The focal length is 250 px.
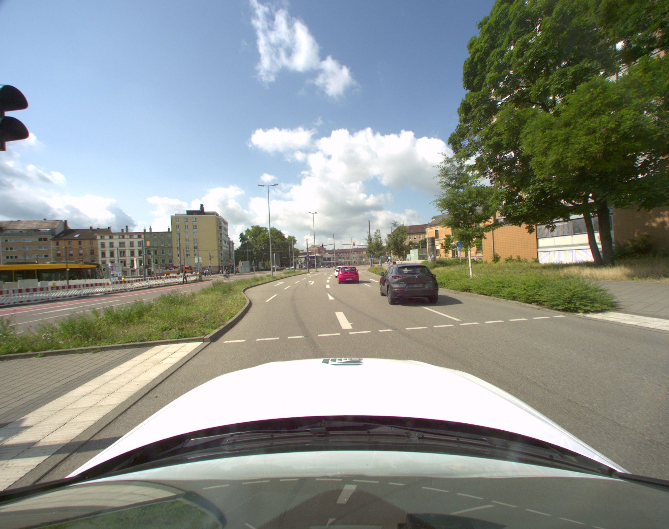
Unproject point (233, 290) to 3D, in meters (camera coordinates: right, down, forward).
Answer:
(-6.59, 1.71, 15.58)

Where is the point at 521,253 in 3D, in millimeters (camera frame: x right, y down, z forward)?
(20557, -1045, 28235)

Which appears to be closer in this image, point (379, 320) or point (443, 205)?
point (379, 320)

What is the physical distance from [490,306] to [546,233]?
81.3 feet

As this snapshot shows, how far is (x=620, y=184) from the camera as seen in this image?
10.0 metres

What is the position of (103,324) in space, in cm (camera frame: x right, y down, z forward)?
(-629, 162, 669)

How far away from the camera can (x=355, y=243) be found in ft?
180

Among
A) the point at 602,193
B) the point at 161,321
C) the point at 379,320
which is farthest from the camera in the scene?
the point at 602,193

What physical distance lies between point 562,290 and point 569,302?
0.40 meters

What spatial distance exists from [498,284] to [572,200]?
9.95 m

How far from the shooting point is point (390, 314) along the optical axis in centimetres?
755

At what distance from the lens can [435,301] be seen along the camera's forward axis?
354 inches

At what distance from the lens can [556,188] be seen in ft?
41.7

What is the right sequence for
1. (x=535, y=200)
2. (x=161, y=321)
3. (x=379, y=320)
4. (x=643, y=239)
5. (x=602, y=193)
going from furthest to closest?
1. (x=643, y=239)
2. (x=535, y=200)
3. (x=602, y=193)
4. (x=161, y=321)
5. (x=379, y=320)

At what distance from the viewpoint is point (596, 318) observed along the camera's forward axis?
616 centimetres

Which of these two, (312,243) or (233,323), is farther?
(312,243)

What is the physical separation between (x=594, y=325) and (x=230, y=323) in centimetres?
860

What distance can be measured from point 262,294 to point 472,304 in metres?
10.5

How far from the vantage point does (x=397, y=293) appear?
8628mm

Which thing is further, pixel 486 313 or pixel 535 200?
pixel 535 200

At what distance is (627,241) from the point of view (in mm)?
20561

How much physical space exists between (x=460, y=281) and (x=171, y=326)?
1166 cm

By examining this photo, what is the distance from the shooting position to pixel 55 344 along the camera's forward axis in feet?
16.7
